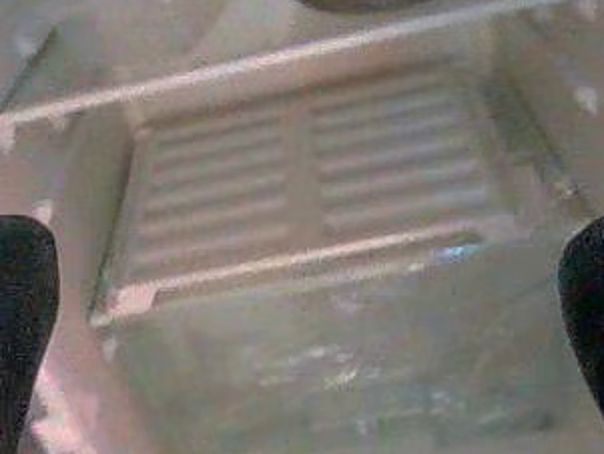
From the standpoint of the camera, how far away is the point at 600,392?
0.093m

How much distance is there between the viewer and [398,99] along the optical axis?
0.720 m

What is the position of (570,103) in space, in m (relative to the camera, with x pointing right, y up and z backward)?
(0.180, 0.083, -0.559)

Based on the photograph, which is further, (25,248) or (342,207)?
(342,207)

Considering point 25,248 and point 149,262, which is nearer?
point 25,248

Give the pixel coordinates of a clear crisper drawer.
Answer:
[338,346]

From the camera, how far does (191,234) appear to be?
25.07 inches

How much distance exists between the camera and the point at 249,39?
53.3 centimetres

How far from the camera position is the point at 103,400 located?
61.5 cm

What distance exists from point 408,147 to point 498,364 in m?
0.193

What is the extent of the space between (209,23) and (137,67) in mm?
56

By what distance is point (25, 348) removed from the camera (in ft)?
0.294

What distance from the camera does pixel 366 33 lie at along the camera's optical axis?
490mm

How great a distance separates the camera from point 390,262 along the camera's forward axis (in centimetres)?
58.0

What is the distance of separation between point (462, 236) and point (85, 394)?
0.292m

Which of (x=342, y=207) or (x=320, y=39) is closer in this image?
(x=320, y=39)

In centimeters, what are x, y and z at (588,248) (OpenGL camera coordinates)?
(3.3, -0.2, -9.5)

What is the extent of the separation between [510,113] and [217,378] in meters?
0.335
